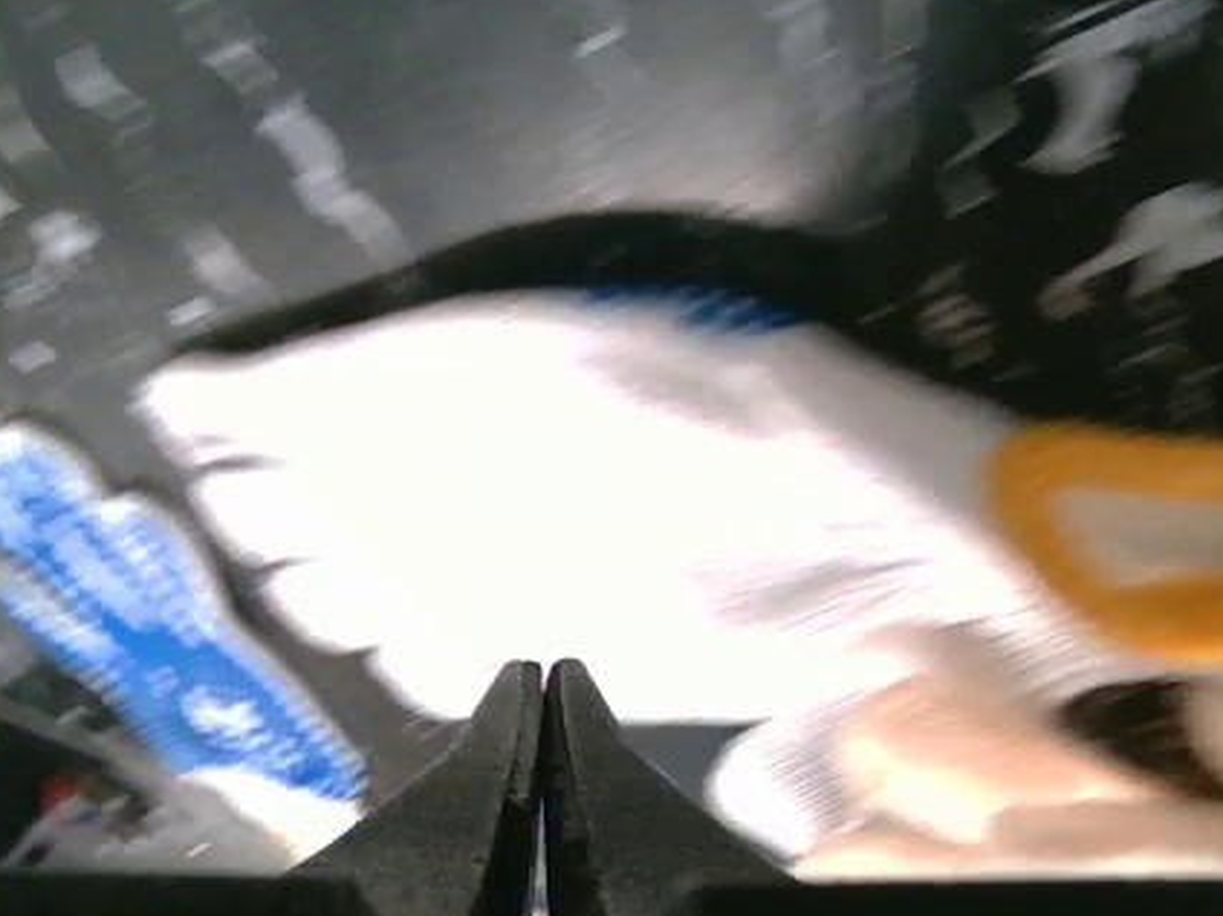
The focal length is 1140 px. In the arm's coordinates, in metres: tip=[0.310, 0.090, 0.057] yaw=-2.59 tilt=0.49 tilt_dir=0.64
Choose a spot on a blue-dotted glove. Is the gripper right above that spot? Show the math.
Blue-dotted glove: pixel (96, 570)
Where the gripper would land: (675, 478)
Error right in the image ≈ -0.178 m
Error up in the image ≈ -0.144 m
Image right, in the arm's axes = (cos(yaw), sin(yaw)) = (cos(-2.59), sin(-2.59)) = (-0.852, -0.524)
Image up, in the arm's axes = (-sin(yaw), cos(yaw)) = (0.524, -0.852)
Move = error right * image right + error up * image up = -0.178 * (-0.852, -0.524) + (-0.144) * (0.524, -0.852) = (0.076, 0.216) m
Target = tip + move = (0.310, 0.090) + (0.076, 0.216) = (0.386, 0.306) m
Length of the move = sqrt(0.076^2 + 0.216^2) = 0.229 m
Lined up (within 0.02 m)? 0.229 >= 0.02, so no
